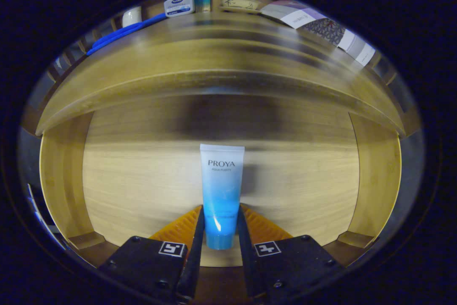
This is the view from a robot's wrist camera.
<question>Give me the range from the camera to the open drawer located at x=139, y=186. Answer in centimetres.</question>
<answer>13.2 cm.</answer>
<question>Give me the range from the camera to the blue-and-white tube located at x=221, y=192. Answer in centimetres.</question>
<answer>10.7 cm.</answer>
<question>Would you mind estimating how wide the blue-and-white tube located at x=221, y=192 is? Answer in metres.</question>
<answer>0.032 m.</answer>
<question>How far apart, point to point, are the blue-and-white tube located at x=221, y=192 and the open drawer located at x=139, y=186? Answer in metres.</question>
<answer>0.100 m.</answer>
